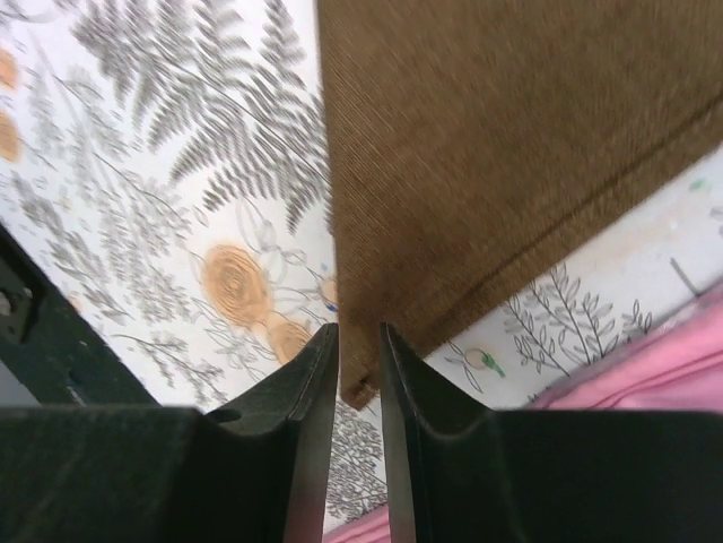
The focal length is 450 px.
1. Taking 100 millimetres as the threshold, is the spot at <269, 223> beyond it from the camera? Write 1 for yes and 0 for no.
1
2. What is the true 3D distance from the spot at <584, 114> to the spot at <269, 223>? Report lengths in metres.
~0.121 metres
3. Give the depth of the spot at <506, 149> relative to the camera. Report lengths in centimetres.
~13.4 centimetres
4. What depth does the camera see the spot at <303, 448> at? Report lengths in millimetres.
~67 millimetres
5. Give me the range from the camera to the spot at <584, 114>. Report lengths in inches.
~4.8 inches
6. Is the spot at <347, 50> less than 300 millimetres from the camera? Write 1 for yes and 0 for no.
1
